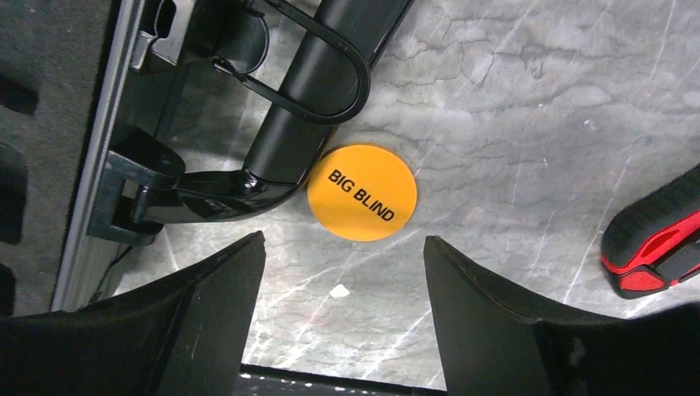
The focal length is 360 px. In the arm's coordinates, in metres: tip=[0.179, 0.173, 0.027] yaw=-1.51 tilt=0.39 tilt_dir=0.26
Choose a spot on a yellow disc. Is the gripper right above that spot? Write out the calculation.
Yellow disc: pixel (363, 193)
Spot straight below the gripper: (347, 218)
Offset right in the picture ≈ 0.008 m
Offset up in the picture ≈ 0.014 m
Picture right, in the arm's axes = (cos(yaw), sin(yaw)) = (cos(-1.51), sin(-1.51)) = (0.061, -0.998)
Picture up, in the arm's axes = (-sin(yaw), cos(yaw)) = (0.998, 0.061)
Move = offset right · picture right + offset up · picture up = 0.008 · (0.061, -0.998) + 0.014 · (0.998, 0.061) = (0.014, -0.007) m
Target = tip + move = (0.179, 0.173) + (0.014, -0.007) = (0.193, 0.166) m
Distance to move = √(0.014² + (-0.007)²) = 0.016 m
Lined up (within 0.02 m)? 0.016 < 0.02, so yes
